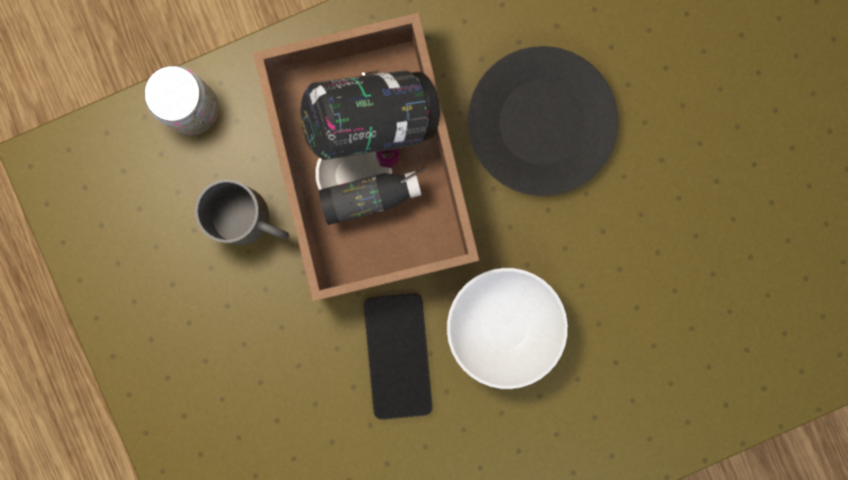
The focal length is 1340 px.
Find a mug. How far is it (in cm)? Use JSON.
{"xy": [234, 213], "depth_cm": 169.1}
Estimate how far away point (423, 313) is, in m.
1.684
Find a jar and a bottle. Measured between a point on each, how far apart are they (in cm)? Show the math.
Jar: at (369, 113), depth: about 151.9 cm
Bottle: at (366, 196), depth: about 161.5 cm
Gap in the image plane: about 9.1 cm
Depth gap = 161.5 - 151.9 = 9.6 cm
Distance = sqrt(gap in the image plane^2 + depth gap^2) = sqrt(9.1^2 + 9.6^2) = 13.2 cm
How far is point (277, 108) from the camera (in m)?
1.614
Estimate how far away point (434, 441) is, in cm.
168.6
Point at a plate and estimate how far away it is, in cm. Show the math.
Pixel: (542, 121)
Edges: (468, 121), (617, 121)
Apparent size = 617 - 468 = 149 px
True size: about 18.6 cm
Distance from the camera = focal length * true size / apparent size = 1340 * 18.6 / 149 = 167.3 cm
